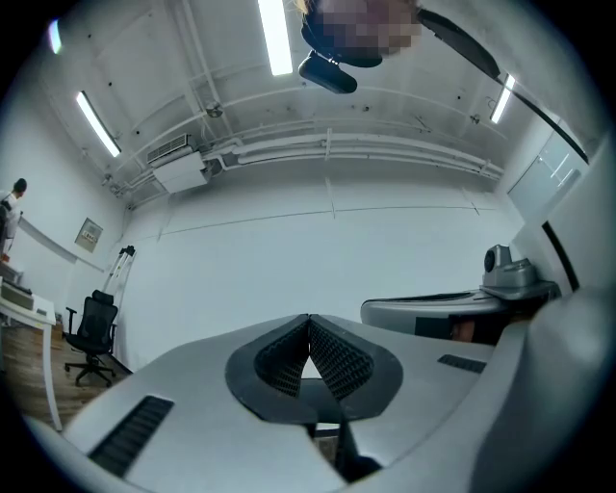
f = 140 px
Distance from the white wall at (337, 261) to the surface at (258, 304)?
[A] 42.1 cm
[B] 72.2 cm
Answer: [B] 72.2 cm
Is distance camera to the white wall at (337, 261) smaller than 70 cm?
[A] No
[B] Yes
Answer: [A] No
closest to cam between the surface at (188, 259) and the surface at (258, 304)?
[A] the surface at (188, 259)
[B] the surface at (258, 304)
Answer: [B] the surface at (258, 304)
What is the depth value of the surface at (261, 315)?
[A] 178.5 cm
[B] 103.6 cm
Answer: [B] 103.6 cm
